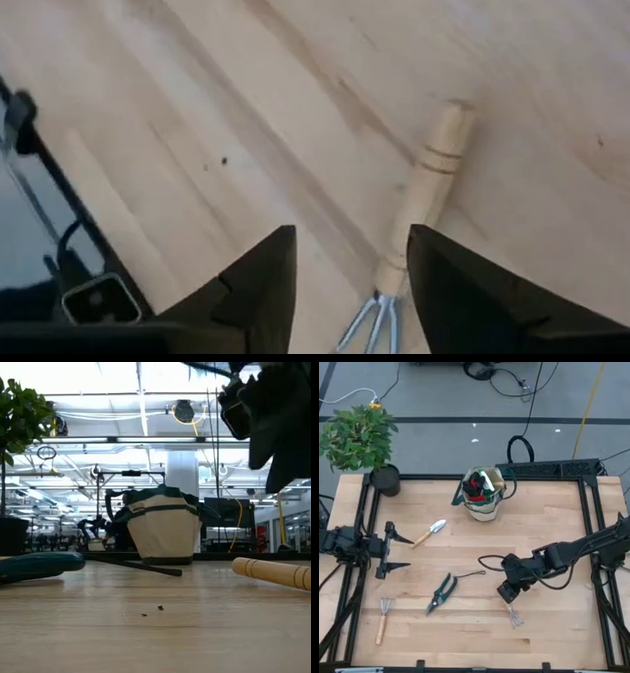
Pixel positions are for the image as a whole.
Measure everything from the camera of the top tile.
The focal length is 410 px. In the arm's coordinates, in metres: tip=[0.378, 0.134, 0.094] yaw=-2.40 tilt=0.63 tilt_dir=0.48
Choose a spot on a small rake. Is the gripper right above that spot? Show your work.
Small rake: at (425, 181)
Spot straight below the gripper: (448, 180)
Error right in the image: about -0.009 m
Error up in the image: about -0.001 m
Image right, in the arm's axes = (cos(yaw), sin(yaw)) = (cos(-2.40), sin(-2.40)) = (-0.737, -0.675)
Image up, in the arm's axes = (-sin(yaw), cos(yaw)) = (0.675, -0.737)
Move = error right * image right + error up * image up = -0.009 * (-0.737, -0.675) + (-0.001) * (0.675, -0.737) = (0.006, 0.007) m
Target = tip + move = (0.378, 0.134) + (0.006, 0.007) = (0.384, 0.141) m
Length of the move = sqrt(0.006^2 + 0.007^2) = 0.009 m
Lined up (within 0.02 m)? 0.009 < 0.02, so yes
